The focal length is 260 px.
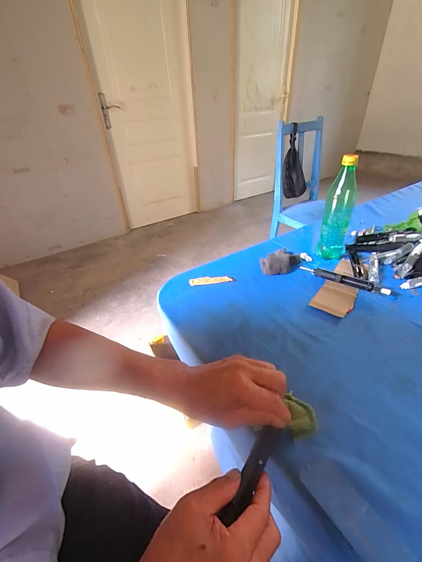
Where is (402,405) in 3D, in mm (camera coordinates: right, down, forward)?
(259, 169, 348)

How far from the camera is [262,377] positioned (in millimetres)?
298

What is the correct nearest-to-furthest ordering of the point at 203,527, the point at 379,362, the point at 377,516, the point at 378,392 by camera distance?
1. the point at 203,527
2. the point at 377,516
3. the point at 378,392
4. the point at 379,362

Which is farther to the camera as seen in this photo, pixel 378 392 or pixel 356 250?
pixel 356 250

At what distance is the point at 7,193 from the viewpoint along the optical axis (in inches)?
70.25

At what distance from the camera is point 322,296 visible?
53.7cm

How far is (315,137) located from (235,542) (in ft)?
5.42

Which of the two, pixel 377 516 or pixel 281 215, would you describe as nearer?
pixel 377 516

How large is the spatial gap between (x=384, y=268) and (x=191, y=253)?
1.52 meters

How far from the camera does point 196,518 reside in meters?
0.24

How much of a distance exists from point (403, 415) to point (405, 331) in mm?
168

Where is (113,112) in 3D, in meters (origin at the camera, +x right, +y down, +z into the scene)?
(-0.767, -1.328, 2.031)

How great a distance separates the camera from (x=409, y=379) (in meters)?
0.38

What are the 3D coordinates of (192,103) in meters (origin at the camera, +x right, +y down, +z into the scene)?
(-0.150, -1.446, 2.100)

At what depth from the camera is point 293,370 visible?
40.3 centimetres

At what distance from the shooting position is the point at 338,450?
30.6 cm

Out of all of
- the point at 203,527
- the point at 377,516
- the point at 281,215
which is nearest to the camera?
the point at 203,527

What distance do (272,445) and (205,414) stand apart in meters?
0.09

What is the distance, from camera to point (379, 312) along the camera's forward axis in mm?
494

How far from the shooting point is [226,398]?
0.943ft

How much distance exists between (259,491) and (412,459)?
18.6 cm

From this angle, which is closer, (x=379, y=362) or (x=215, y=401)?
(x=215, y=401)

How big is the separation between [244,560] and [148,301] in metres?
1.40
